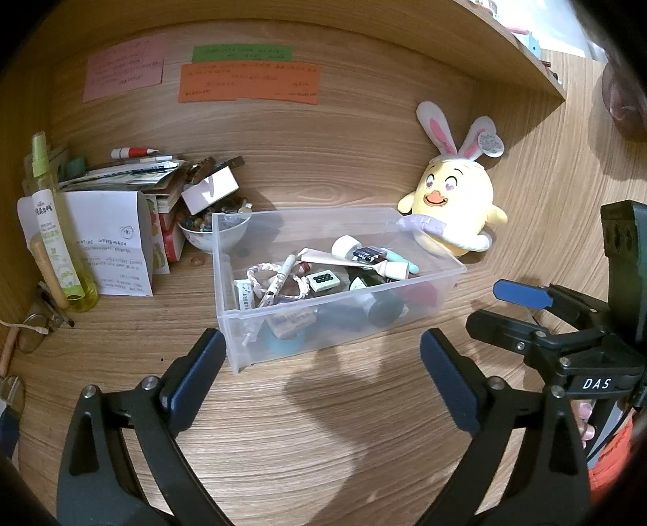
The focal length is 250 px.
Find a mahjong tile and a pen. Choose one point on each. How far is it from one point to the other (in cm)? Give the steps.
Mahjong tile: at (322, 280), depth ≈ 28.5 cm
Pen: at (279, 277), depth ≈ 25.8 cm
Gap across the image ≈ 4.5 cm
Depth gap = 28.5 - 25.8 = 2.7 cm
Straight-line distance = √(gap across the image² + depth gap²) = √(4.5² + 2.7²) = 5.2 cm
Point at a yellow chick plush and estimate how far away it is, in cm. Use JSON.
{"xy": [455, 211], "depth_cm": 33.7}
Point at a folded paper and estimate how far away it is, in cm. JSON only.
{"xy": [117, 243], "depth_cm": 20.0}
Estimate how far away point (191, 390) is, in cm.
7.0
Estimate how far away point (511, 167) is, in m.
0.319
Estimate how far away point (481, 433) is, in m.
0.044
